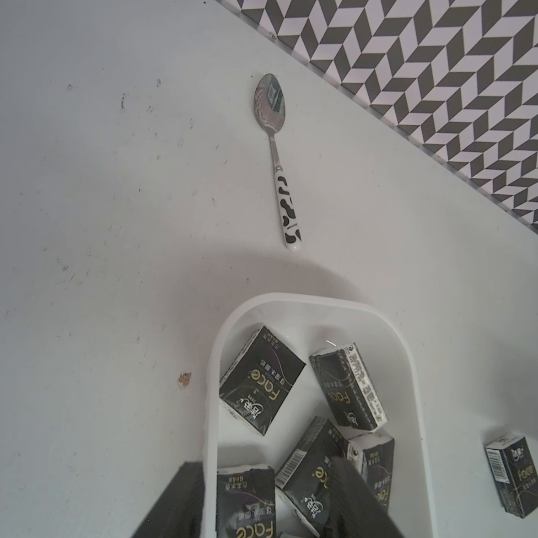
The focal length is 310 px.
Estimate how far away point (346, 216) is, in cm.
35.9
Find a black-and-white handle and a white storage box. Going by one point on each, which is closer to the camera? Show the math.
Black-and-white handle: pixel (285, 202), depth ≈ 31.8 cm
White storage box: pixel (309, 321), depth ≈ 26.6 cm
Depths: 26.6 < 31.8
Closer to the camera: white storage box
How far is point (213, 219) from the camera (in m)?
0.290
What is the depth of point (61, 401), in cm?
20.9
